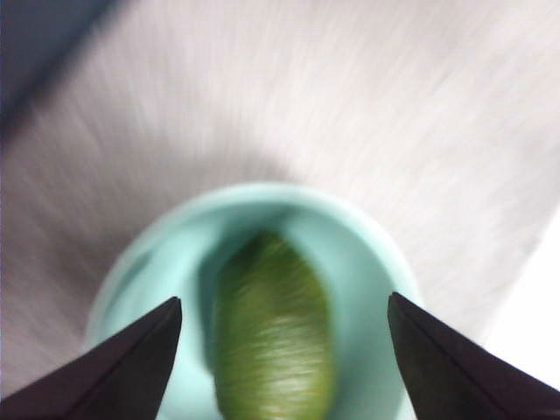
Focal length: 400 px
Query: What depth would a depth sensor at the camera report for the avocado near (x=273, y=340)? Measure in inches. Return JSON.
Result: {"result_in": 5.8}
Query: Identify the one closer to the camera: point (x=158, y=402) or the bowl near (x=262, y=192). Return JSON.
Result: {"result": "point (x=158, y=402)"}
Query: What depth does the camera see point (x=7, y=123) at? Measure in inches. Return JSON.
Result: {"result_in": 6.9}
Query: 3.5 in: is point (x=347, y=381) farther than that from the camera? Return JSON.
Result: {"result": true}
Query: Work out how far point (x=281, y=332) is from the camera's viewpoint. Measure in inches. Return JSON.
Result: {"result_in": 5.9}
